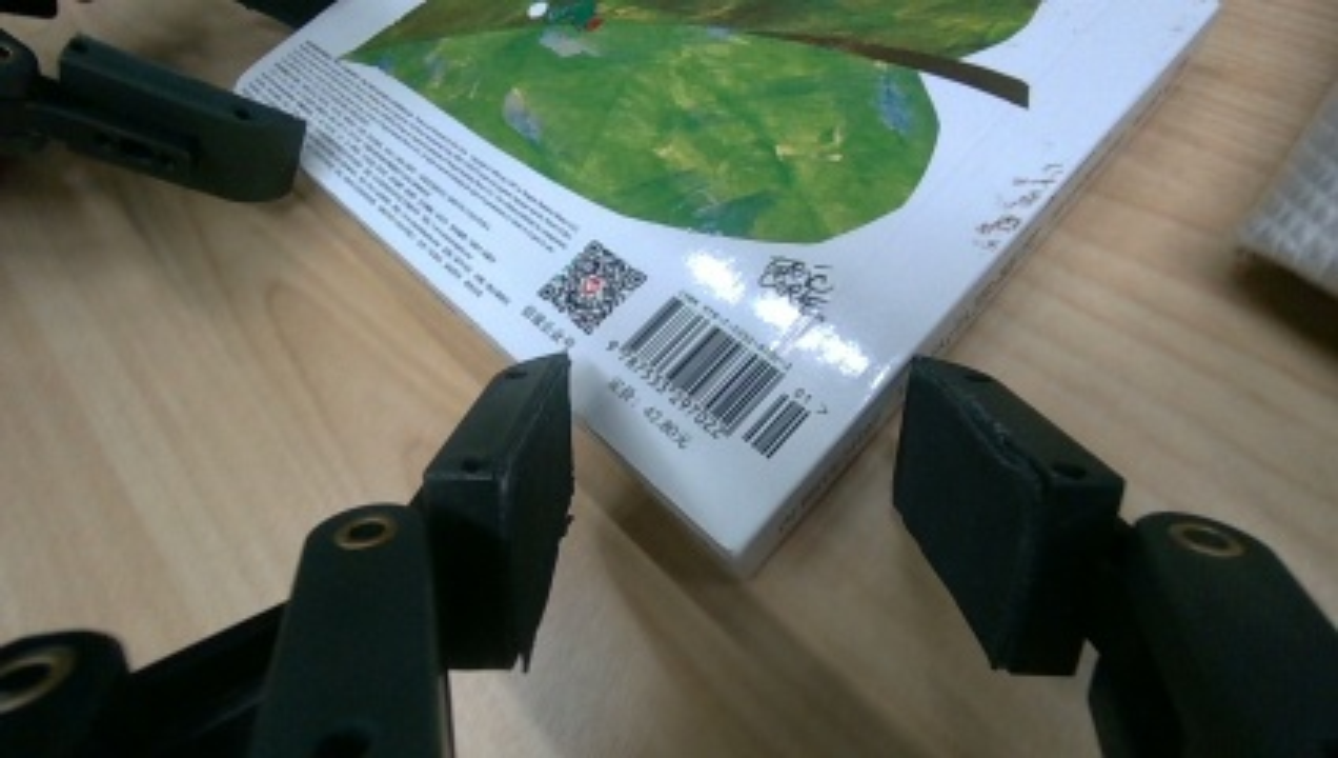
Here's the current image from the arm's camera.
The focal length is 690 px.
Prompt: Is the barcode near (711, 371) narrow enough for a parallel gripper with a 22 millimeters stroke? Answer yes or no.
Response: yes

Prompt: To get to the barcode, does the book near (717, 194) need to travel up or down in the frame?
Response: down

